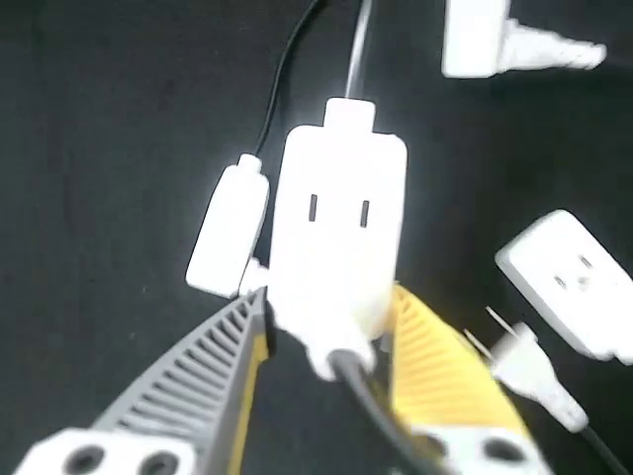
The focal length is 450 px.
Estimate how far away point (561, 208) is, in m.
0.186
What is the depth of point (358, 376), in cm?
8.9
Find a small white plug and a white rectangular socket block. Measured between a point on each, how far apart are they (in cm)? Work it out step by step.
Small white plug: at (519, 363), depth ≈ 17.3 cm
White rectangular socket block: at (557, 264), depth ≈ 16.6 cm
Gap in the image plane ≈ 4.0 cm
Depth gap = 17.3 - 16.6 = 0.7 cm
Total distance = sqrt(gap in the image plane^2 + depth gap^2) = sqrt(4.0^2 + 0.7^2) = 4.1 cm
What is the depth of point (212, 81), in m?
0.212
